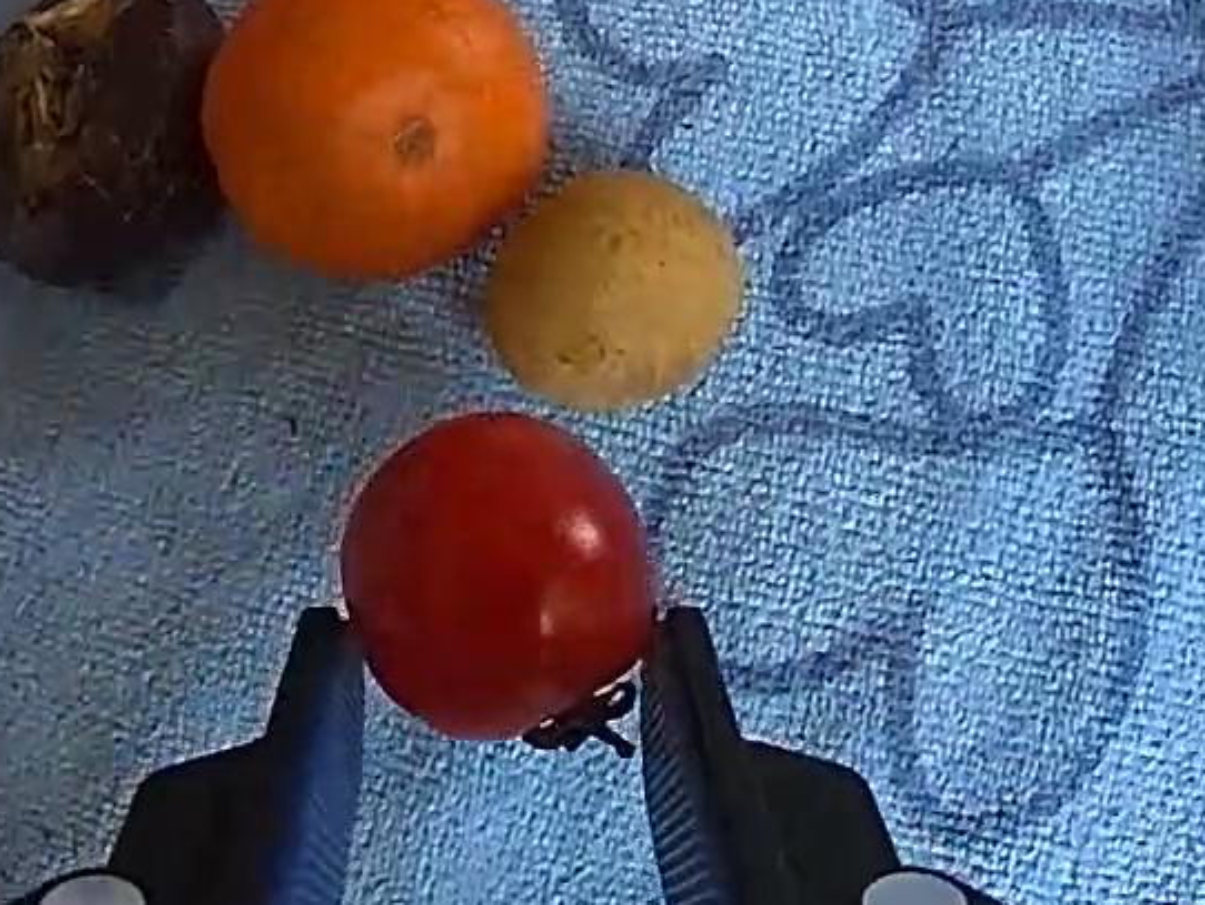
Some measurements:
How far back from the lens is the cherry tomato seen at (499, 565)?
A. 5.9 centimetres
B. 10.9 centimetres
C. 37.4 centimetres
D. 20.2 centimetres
B
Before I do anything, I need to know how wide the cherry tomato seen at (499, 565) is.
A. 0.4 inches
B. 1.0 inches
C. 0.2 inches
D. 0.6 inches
B
